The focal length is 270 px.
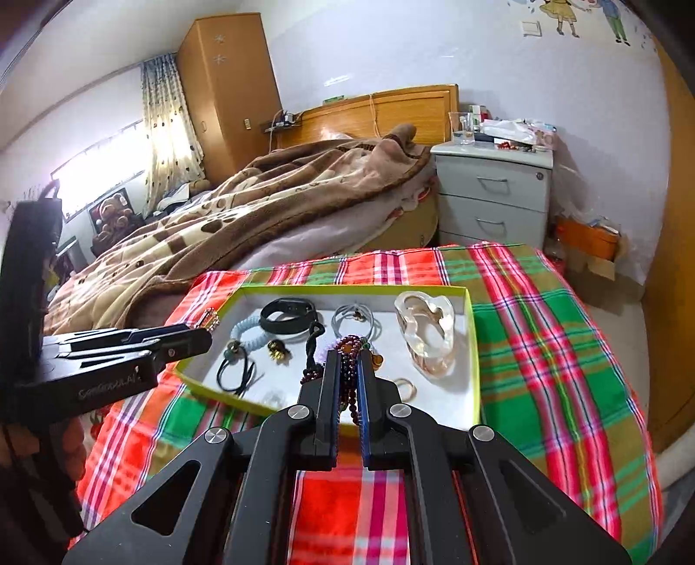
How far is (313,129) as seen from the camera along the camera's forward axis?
5.080 ft

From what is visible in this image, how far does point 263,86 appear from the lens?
1577 millimetres

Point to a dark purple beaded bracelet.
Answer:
(348, 352)

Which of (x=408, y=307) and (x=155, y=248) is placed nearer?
(x=408, y=307)

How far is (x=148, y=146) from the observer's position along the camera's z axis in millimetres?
1637

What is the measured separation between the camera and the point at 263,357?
0.26m

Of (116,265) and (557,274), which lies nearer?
(557,274)

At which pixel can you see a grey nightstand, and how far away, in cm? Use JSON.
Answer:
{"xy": [493, 196], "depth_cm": 69.5}

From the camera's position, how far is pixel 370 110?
119.6 centimetres

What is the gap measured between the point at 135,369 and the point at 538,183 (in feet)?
2.87

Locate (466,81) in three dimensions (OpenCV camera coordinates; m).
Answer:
(0.564, -0.979, 0.859)

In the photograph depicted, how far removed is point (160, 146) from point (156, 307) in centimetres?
226.5

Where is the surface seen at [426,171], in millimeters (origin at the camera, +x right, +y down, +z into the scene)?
(281, -420, 835)

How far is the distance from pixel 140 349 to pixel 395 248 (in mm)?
764

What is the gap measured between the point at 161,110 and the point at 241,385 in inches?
106.63

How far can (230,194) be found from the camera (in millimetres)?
1093

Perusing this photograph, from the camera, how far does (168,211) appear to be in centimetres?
182.5

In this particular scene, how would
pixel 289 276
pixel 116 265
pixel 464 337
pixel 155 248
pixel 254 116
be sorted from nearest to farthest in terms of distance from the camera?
1. pixel 464 337
2. pixel 289 276
3. pixel 155 248
4. pixel 116 265
5. pixel 254 116

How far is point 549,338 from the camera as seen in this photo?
203 millimetres
